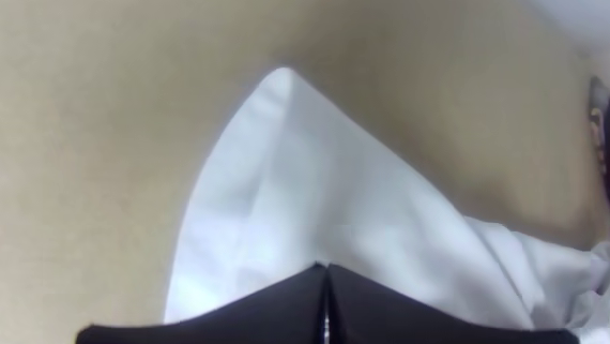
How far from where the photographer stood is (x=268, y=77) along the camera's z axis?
0.15 m

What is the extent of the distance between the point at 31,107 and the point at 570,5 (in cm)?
93.2

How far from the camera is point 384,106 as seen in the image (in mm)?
194

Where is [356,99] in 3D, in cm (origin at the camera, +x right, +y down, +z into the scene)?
(2.6, -3.7, 18.3)

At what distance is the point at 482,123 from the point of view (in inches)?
9.86

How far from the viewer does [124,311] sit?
11.1cm

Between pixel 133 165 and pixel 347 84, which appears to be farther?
pixel 347 84

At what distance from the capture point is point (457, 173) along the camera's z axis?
0.22 m

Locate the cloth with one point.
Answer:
(340, 193)

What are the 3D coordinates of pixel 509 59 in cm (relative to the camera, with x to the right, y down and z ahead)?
(19.7, -11.0, 30.6)

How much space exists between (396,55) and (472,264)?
0.13 m

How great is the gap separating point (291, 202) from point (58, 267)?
88 millimetres

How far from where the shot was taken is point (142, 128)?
0.12m

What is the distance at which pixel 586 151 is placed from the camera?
43.6 cm

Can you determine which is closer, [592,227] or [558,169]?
[558,169]

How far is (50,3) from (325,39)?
0.13 metres

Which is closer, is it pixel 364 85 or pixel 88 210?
pixel 88 210

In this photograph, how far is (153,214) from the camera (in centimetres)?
12.3
